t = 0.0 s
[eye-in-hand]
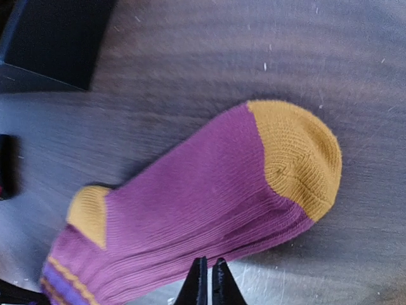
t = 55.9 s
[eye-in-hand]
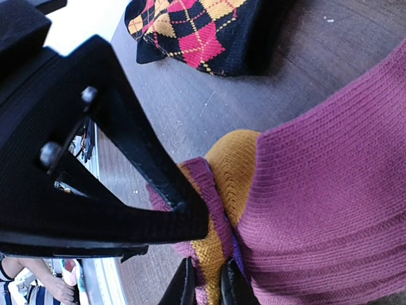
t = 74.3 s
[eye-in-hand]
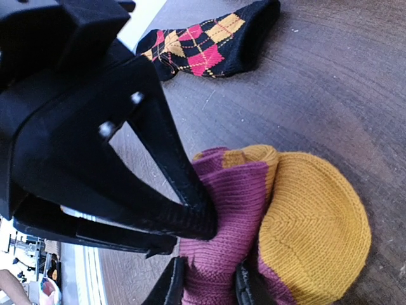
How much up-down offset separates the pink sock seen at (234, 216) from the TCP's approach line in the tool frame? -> 1 in up
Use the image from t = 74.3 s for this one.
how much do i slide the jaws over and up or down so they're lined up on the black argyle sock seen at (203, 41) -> 0 in to the left; 4 in up
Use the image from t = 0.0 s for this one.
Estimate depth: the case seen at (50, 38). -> 4 in
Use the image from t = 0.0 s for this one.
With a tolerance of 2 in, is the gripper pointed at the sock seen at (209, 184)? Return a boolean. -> true
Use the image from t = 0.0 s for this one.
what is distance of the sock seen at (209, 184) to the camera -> 4 in
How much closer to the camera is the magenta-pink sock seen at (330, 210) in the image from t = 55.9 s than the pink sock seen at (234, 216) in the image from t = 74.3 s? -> 1 in
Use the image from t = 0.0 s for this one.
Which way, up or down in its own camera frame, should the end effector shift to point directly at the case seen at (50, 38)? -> up
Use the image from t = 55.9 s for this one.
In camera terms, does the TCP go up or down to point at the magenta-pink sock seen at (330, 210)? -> up
